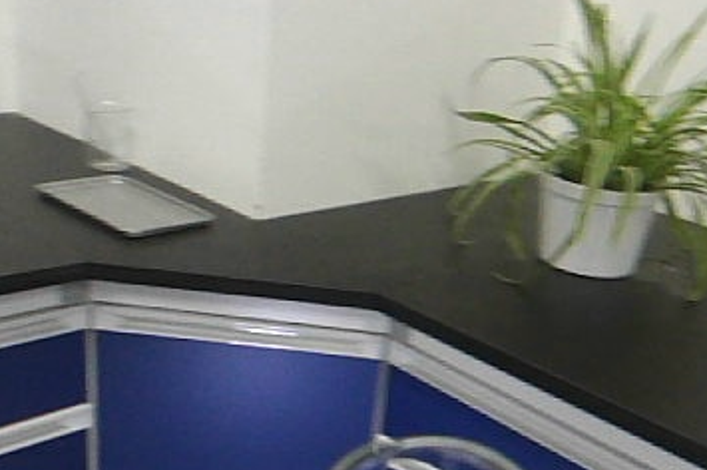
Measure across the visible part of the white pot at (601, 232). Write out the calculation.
Actual span ≈ 14.9 cm
Endpoints: (540, 221), (646, 240)
Span in pixels = sqrt((646 - 540)^2 + (240 - 221)^2) = 108 px
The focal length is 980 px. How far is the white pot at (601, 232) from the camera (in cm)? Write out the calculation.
Depth = focal length * actual span / span in pixels = 980 * 14.9 / 108 = 135.2 cm
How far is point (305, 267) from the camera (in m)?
1.286
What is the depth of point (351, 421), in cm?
133.8
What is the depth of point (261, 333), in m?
1.279
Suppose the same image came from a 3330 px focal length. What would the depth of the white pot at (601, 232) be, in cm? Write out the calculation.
Depth = focal length * actual span / span in pixels = 3330 * 14.9 / 108 = 459.4 cm
